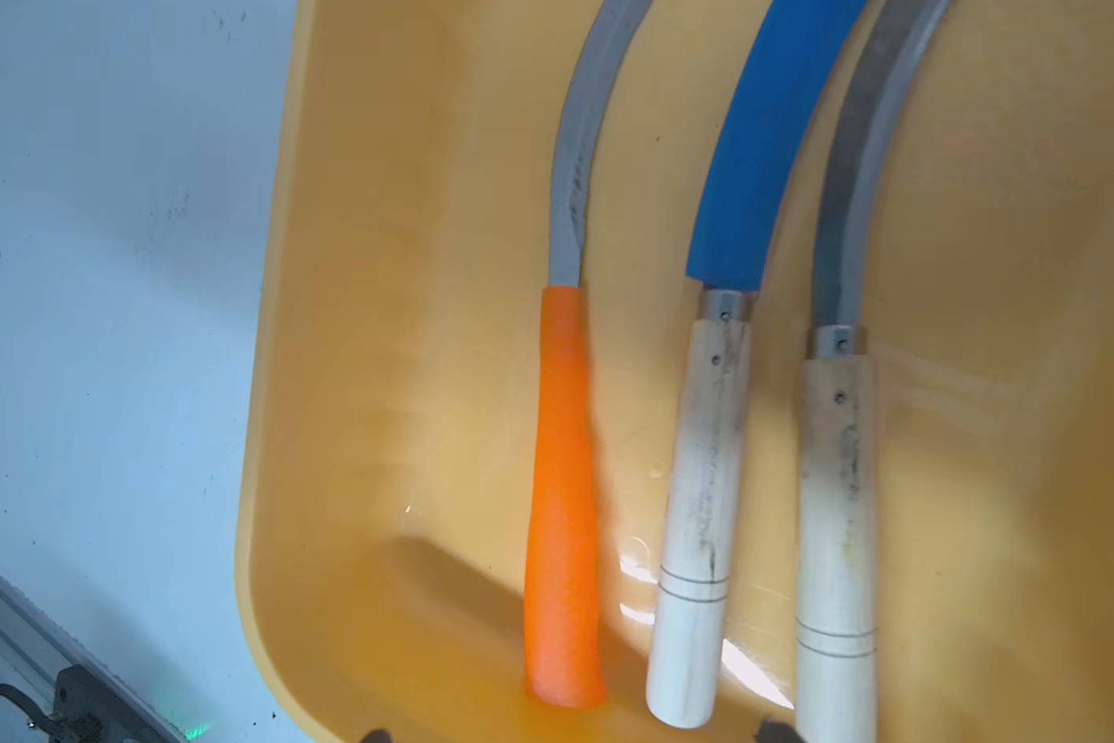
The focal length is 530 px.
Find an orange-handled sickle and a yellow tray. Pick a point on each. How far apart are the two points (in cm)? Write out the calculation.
Orange-handled sickle: pixel (566, 679), depth ≈ 19.3 cm
Yellow tray: pixel (1069, 286), depth ≈ 13.6 cm
Difference in the image plane ≈ 17.0 cm
Depth difference = 19.3 - 13.6 = 5.7 cm
Straight-line distance = √(difference in the image plane² + depth difference²) = √(17.0² + 5.7²) = 17.9 cm
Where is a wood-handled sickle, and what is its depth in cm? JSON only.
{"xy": [835, 507], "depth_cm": 15.1}
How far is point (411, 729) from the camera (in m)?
0.191
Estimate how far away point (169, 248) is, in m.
0.278
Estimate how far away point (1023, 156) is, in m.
0.134
